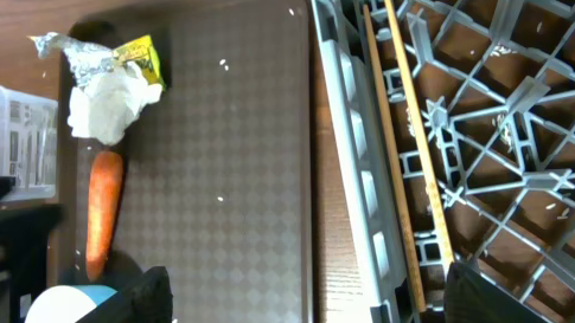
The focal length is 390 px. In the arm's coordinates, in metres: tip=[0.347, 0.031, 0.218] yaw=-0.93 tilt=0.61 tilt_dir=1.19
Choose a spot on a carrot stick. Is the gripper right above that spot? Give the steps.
Carrot stick: at (106, 182)
Where the gripper would land: (406, 225)
Gap right in the picture ≈ -0.294 m
Gap up in the picture ≈ 0.032 m
Picture right, in the arm's axes = (cos(yaw), sin(yaw)) = (cos(-0.93), sin(-0.93)) = (0.598, -0.802)
Picture up, in the arm's axes = (-sin(yaw), cos(yaw)) = (0.802, 0.598)
Move = gap right × picture right + gap up × picture up = -0.294 × (0.598, -0.802) + 0.032 × (0.802, 0.598) = (-0.150, 0.255) m
Target = tip + move = (0.347, 0.031) + (-0.150, 0.255) = (0.197, 0.286) m
Distance to move = √((-0.150)² + 0.255²) = 0.296 m
Lined up (within 0.02 m)? 0.296 ≥ 0.02, so no
